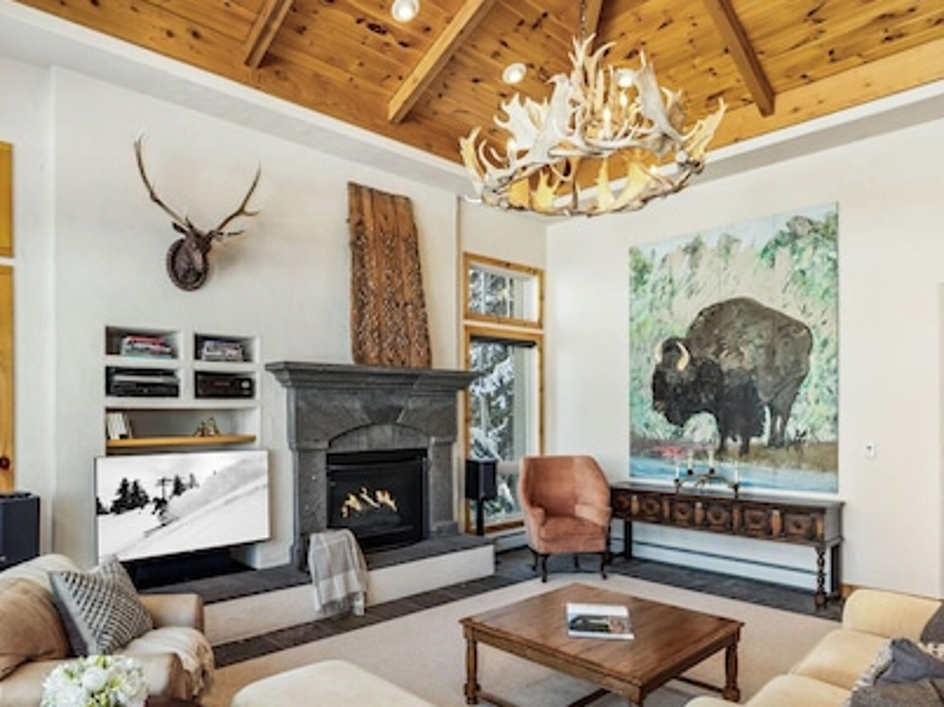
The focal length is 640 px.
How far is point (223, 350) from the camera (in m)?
4.84
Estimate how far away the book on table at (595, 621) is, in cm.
324.6
